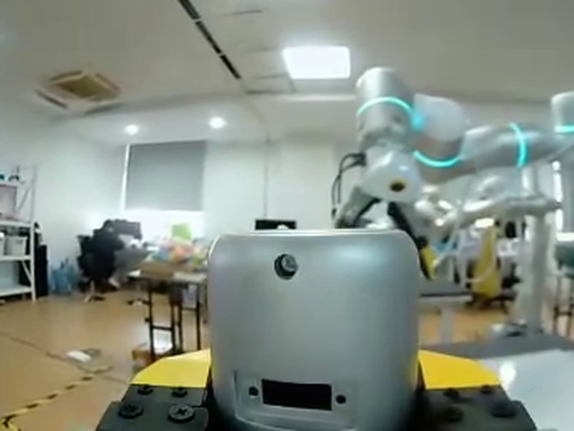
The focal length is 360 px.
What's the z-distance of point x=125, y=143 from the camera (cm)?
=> 535.2cm
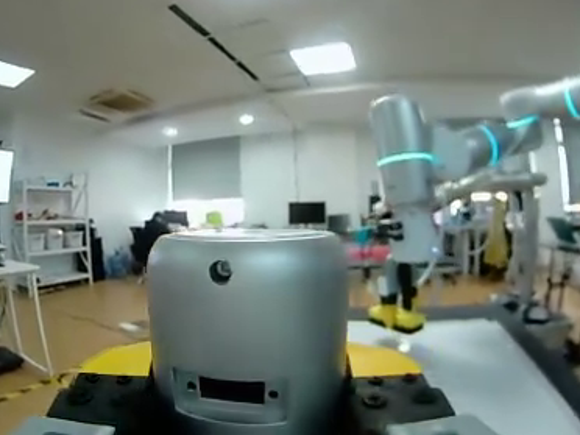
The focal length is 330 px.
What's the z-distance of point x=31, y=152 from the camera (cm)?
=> 365.1cm
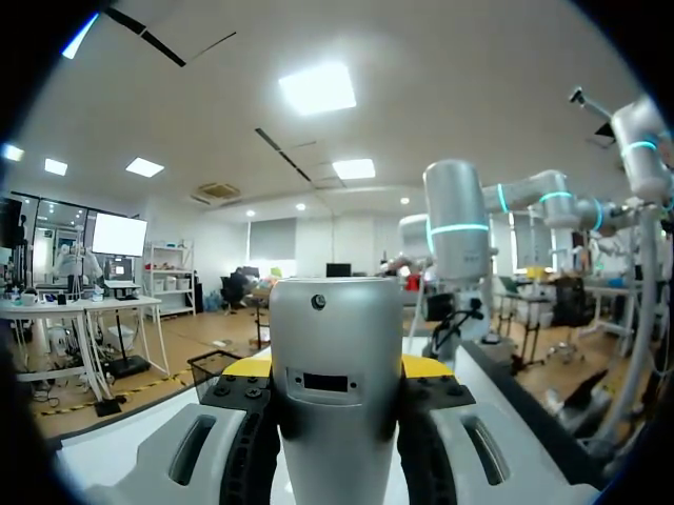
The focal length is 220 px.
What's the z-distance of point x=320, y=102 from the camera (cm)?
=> 173.2cm
